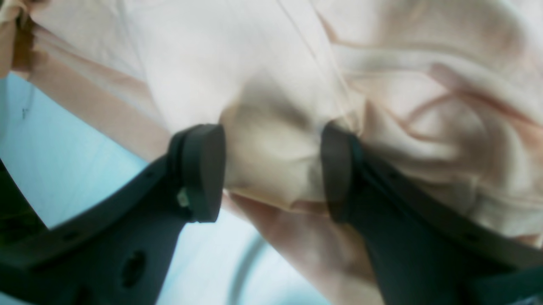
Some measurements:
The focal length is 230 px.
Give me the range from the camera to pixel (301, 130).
Approximately 11.3 cm.
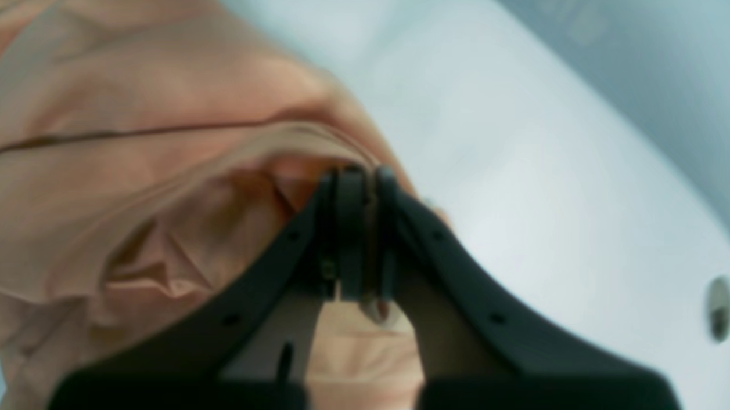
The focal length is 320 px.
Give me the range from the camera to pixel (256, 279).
Approximately 7.0 cm.
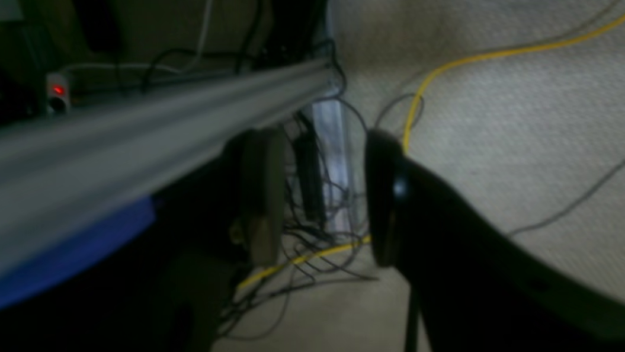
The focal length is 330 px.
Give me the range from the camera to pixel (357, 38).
Approximately 55.9 cm.
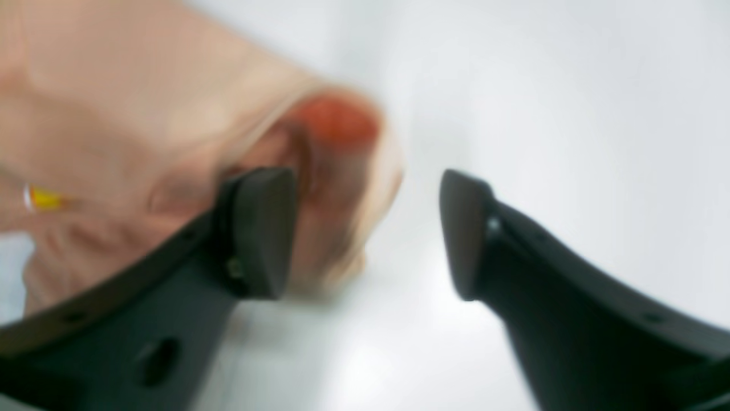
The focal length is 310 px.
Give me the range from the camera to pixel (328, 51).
Approximately 21.9 cm.
